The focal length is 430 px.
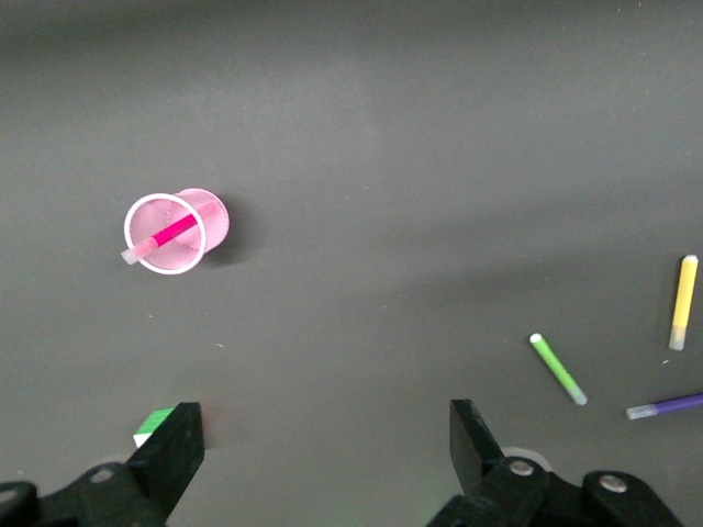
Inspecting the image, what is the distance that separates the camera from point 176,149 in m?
0.534

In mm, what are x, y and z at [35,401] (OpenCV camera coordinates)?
(-485, 202, 641)

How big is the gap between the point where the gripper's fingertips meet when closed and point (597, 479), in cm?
9.5

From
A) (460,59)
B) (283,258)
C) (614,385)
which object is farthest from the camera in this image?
(614,385)

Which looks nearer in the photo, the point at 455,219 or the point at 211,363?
the point at 455,219

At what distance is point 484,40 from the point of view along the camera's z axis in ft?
1.608

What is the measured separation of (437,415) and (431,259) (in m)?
0.240

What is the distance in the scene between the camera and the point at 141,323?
1.973 feet

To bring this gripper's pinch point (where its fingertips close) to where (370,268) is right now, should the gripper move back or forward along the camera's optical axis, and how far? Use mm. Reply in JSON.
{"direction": "forward", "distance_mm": 406}

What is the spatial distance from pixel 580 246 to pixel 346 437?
42.9cm

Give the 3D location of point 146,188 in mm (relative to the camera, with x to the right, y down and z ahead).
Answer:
(-270, -104, 548)

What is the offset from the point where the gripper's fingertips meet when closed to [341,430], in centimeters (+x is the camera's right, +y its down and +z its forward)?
(-1.0, 18.3, 47.7)

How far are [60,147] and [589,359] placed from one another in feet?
2.502

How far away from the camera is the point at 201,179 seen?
0.544m

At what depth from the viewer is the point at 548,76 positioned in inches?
19.63

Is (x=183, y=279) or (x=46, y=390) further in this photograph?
(x=46, y=390)

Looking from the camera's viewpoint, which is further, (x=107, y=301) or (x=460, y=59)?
(x=107, y=301)

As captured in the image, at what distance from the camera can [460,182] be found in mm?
535

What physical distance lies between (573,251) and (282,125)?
408mm

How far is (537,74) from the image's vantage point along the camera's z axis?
49.8 cm

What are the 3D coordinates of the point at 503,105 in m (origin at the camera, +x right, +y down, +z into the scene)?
(0.179, -0.195, 0.509)

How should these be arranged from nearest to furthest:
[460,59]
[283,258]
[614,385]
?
[460,59] → [283,258] → [614,385]

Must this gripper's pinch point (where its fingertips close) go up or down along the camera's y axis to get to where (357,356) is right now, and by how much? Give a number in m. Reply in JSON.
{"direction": "down", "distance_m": 0.063}

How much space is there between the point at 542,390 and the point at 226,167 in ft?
1.755

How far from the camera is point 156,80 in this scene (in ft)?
1.681

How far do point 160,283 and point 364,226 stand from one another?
0.291 meters

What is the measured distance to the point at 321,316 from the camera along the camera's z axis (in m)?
0.591
